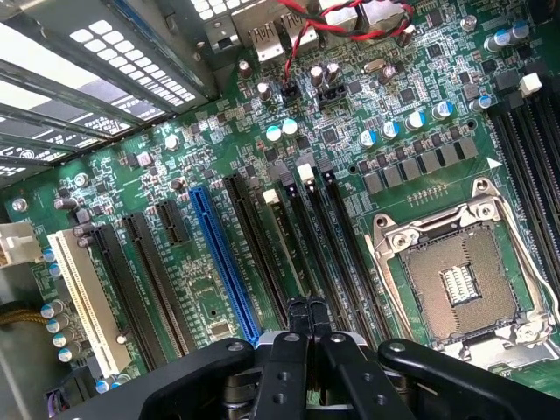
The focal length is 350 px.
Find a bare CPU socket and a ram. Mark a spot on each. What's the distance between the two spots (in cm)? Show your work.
Bare CPU socket: pixel (455, 280), depth ≈ 18.6 cm
Ram: pixel (282, 249), depth ≈ 19.2 cm
Difference in the image plane ≈ 9.5 cm
Depth difference = 19.2 - 18.6 = 0.6 cm
Total distance = √(difference in the image plane² + depth difference²) = √(9.5² + 0.6²) = 9.5 cm
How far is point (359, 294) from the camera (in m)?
0.189
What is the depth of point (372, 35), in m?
0.169
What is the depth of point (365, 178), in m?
0.182
